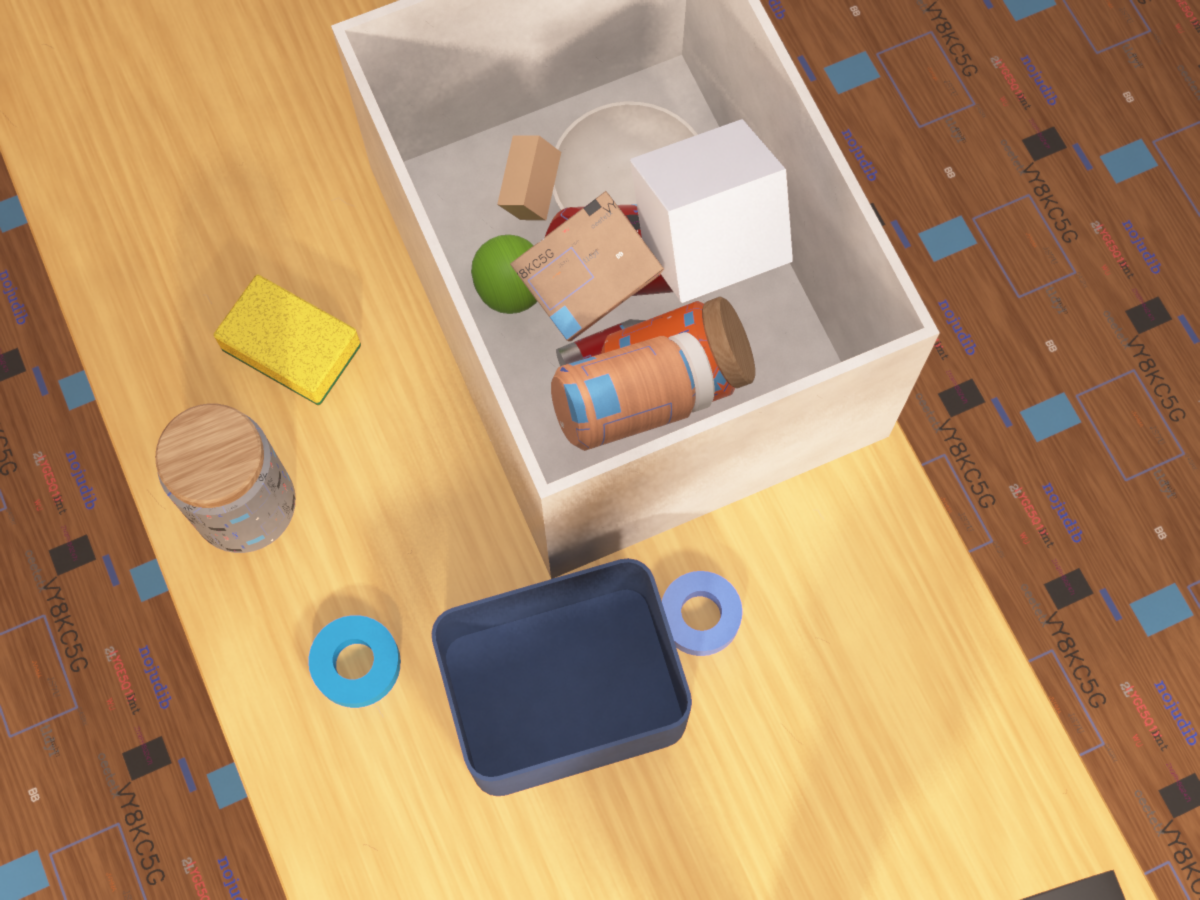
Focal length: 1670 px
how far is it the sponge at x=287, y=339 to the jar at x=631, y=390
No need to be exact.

0.3 metres

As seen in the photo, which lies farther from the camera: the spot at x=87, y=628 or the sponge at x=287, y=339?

The spot at x=87, y=628

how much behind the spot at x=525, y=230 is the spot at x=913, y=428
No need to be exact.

0.9 metres

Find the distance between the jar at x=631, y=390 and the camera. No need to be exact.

1.2 metres

